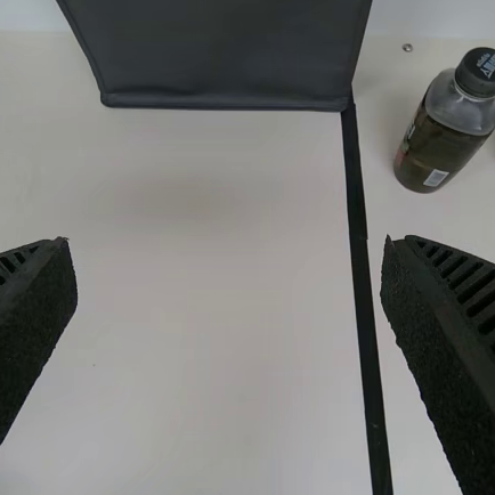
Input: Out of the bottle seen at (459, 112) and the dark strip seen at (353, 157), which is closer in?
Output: the bottle
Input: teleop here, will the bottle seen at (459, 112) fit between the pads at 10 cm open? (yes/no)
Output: yes
